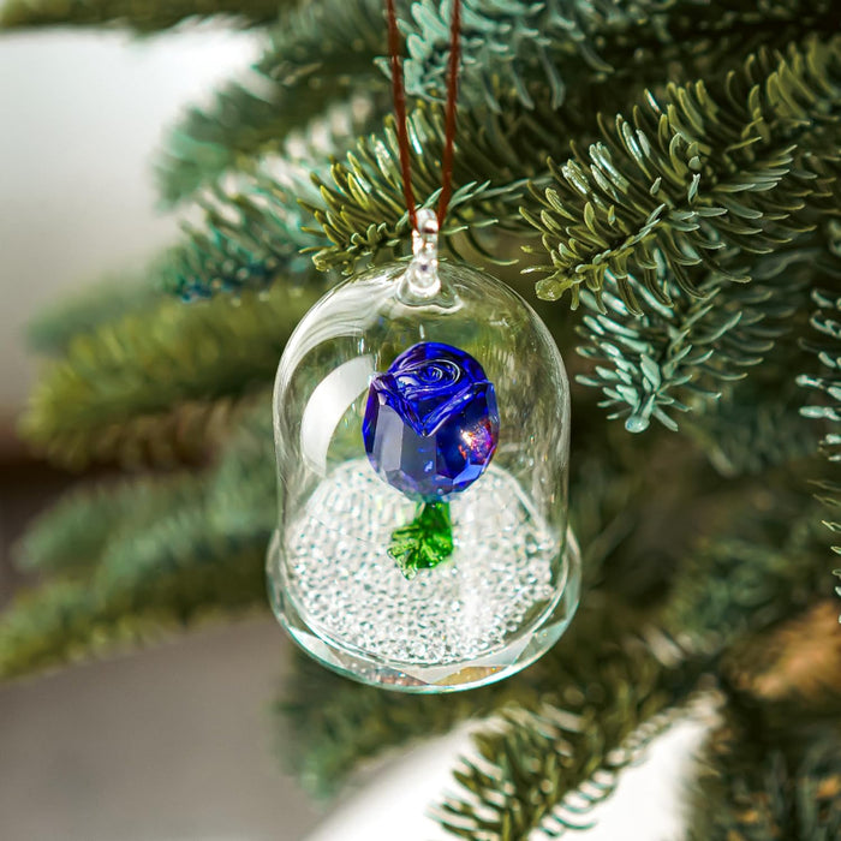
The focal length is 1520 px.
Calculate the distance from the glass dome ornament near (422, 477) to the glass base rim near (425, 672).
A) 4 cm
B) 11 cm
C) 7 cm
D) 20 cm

A

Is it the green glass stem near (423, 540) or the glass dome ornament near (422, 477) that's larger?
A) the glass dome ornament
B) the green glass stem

A

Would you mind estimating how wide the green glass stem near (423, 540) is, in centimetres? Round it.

1 cm.

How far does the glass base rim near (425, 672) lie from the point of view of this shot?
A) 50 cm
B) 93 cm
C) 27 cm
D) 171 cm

C

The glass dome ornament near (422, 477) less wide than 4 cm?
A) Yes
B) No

B

